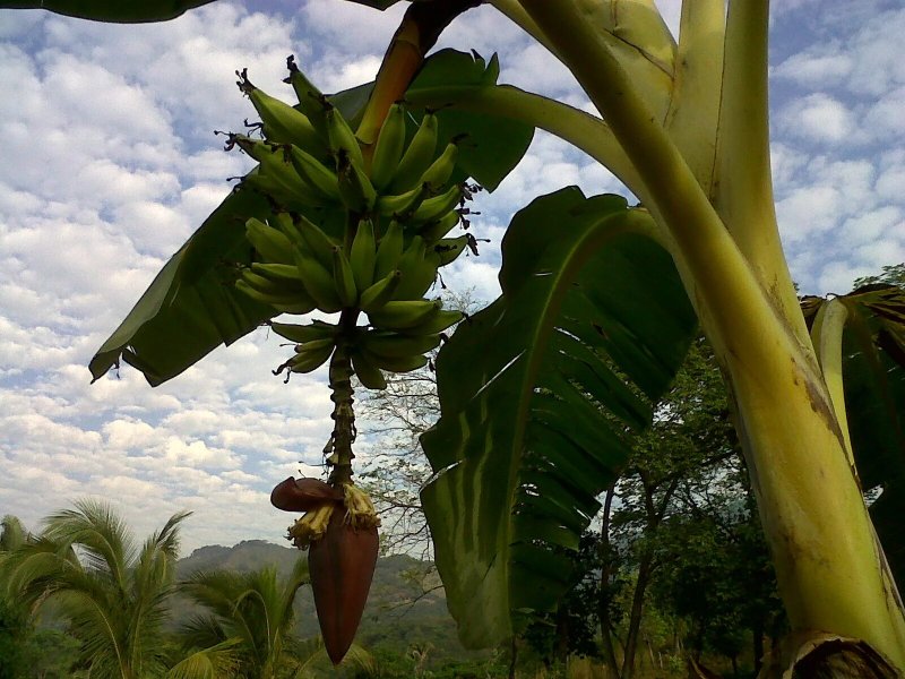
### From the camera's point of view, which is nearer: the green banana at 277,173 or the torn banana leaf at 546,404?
green banana

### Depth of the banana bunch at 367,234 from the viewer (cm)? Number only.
145.8

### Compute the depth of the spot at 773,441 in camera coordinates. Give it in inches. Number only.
57.3

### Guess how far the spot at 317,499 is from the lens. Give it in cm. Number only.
124.5

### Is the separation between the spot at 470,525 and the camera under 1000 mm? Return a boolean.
false

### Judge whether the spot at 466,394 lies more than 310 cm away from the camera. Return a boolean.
false

